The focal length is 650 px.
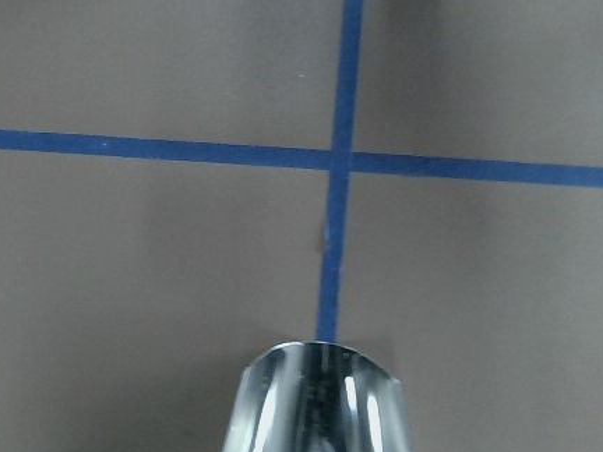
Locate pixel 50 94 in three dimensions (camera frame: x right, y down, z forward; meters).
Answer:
(-0.128, -0.067, 0.322)

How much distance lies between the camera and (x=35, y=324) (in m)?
0.31

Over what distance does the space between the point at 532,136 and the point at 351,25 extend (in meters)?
0.10

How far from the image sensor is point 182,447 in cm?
30.8

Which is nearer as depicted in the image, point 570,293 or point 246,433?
point 246,433

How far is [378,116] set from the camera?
326 mm

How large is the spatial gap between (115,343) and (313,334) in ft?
0.32

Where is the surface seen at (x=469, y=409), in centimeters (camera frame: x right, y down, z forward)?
(8.0, 8.8, 31.3)

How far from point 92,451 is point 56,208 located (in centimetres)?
12.2

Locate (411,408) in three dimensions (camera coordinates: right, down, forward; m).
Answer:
(0.052, 0.088, 0.313)

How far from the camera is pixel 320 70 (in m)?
0.33

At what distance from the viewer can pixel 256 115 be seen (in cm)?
32.4

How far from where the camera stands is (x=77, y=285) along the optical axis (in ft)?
1.03

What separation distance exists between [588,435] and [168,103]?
0.851 feet

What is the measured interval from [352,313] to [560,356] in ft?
0.33

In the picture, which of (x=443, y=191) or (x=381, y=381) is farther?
(x=443, y=191)

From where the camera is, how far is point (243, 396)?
29.9 cm

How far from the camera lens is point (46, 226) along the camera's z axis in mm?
316

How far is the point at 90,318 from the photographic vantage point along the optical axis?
0.31 metres

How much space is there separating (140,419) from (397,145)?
0.605ft
